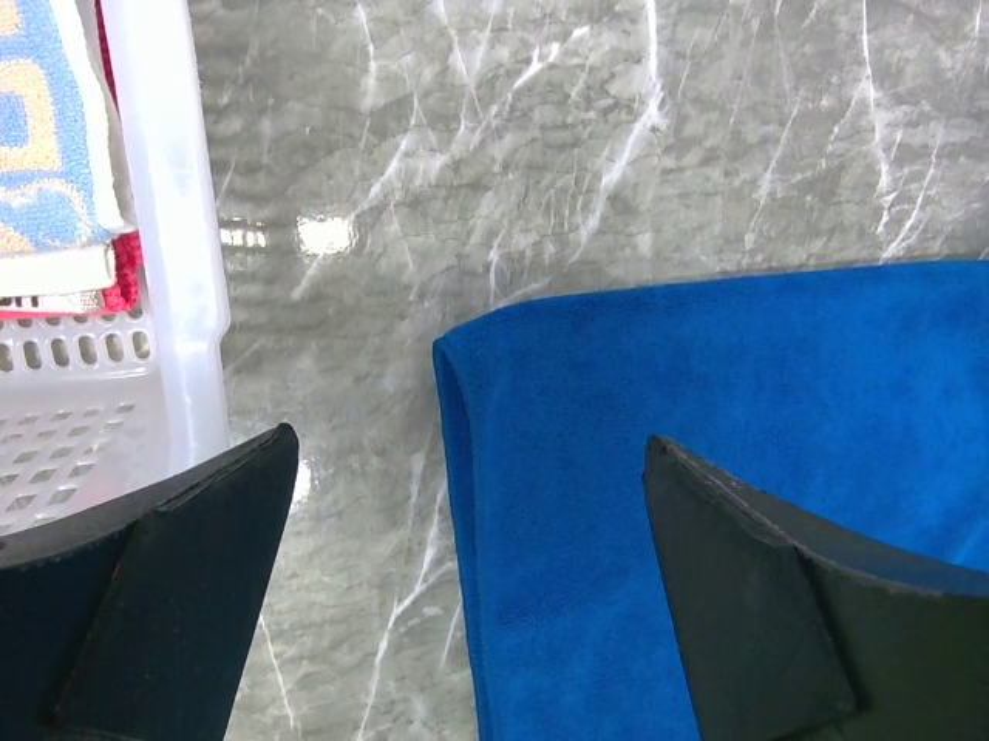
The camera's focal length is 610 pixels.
**How far past the fingertips, in the pointing direction, is the blue towel at [832, 386]?**
Roughly 4.3 inches

**In this picture, the blue towel at [832, 386] is left of the gripper or right?**
Right

